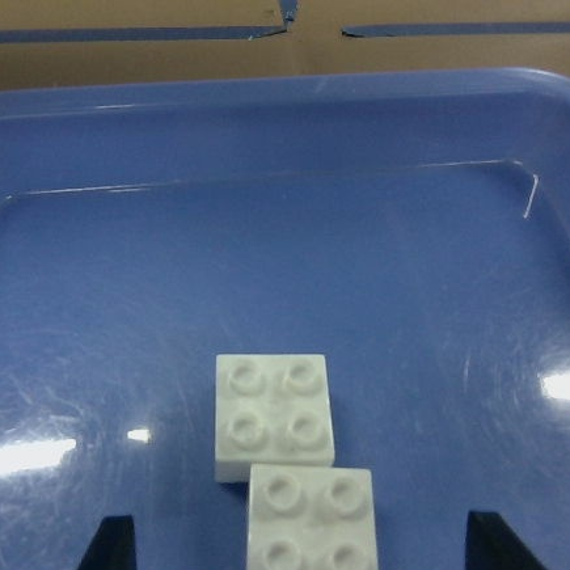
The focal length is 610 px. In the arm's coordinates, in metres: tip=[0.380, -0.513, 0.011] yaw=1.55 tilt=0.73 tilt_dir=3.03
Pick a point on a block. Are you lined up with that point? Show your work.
Block: at (312, 556)
Spot straight below the gripper: (297, 533)
Error right in the image ≈ 0.002 m
Error up in the image ≈ -0.008 m
Image right, in the arm's axes = (cos(yaw), sin(yaw)) = (cos(1.55), sin(1.55)) = (0.021, 1.000)
Image up, in the arm's axes = (-sin(yaw), cos(yaw)) = (-1.000, 0.021)
Move = error right × image right + error up × image up = 0.002 × (0.021, 1.000) + (-0.008) × (-1.000, 0.021) = (0.008, 0.002) m
Target = tip + move = (0.380, -0.513) + (0.008, 0.002) = (0.388, -0.511) m
Distance to move = √(0.008² + 0.002²) = 0.008 m
Lined up (within 0.02 m)? 0.008 < 0.02, so yes
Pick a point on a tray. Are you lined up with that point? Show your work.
Tray: at (452, 235)
Spot straight below the gripper: (297, 533)
Error right in the image ≈ 0.067 m
Error up in the image ≈ 0.112 m
Image right, in the arm's axes = (cos(yaw), sin(yaw)) = (cos(1.55), sin(1.55)) = (0.021, 1.000)
Image up, in the arm's axes = (-sin(yaw), cos(yaw)) = (-1.000, 0.021)
Move = error right × image right + error up × image up = 0.067 × (0.021, 1.000) + 0.112 × (-1.000, 0.021) = (-0.111, 0.069) m
Target = tip + move = (0.380, -0.513) + (-0.111, 0.069) = (0.269, -0.444) m
Distance to move = √((-0.111)² + 0.069²) = 0.131 m
Lined up (within 0.02 m)? 0.131 ≥ 0.02, so no
